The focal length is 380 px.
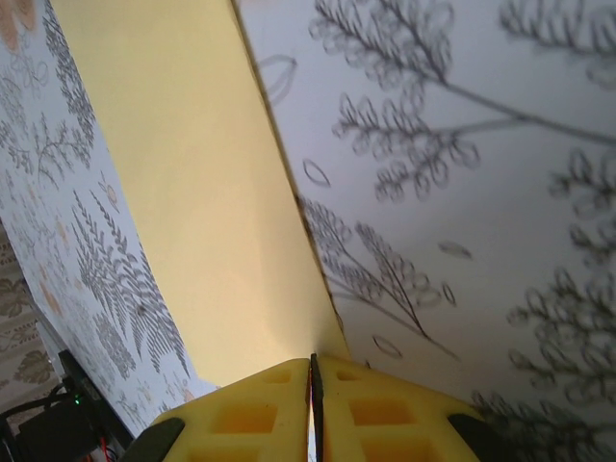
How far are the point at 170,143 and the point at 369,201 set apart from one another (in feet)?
0.224

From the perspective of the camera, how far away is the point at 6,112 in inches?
9.72

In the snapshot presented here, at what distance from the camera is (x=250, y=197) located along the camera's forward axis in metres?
0.090

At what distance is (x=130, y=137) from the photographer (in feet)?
0.409

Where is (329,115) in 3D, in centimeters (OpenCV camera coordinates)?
(0.3, -2.0, 6.6)

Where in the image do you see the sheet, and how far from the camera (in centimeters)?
[192, 192], 10.8 centimeters

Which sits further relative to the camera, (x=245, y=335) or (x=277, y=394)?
(x=245, y=335)

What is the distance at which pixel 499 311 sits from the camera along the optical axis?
0.184 feet

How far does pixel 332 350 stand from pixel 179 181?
0.066 meters

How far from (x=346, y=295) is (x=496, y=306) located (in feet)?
0.098

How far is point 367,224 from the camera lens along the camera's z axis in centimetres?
6.8

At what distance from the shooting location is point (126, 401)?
0.294 meters

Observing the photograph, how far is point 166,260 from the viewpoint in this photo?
137mm

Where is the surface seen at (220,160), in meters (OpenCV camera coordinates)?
(-0.022, -0.017, 0.093)

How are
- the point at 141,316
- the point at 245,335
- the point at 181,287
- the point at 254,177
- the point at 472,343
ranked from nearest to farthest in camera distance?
1. the point at 472,343
2. the point at 254,177
3. the point at 245,335
4. the point at 181,287
5. the point at 141,316

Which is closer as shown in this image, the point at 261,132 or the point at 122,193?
the point at 261,132

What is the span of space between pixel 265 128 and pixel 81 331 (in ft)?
1.114

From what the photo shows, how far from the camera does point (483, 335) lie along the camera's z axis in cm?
5.9
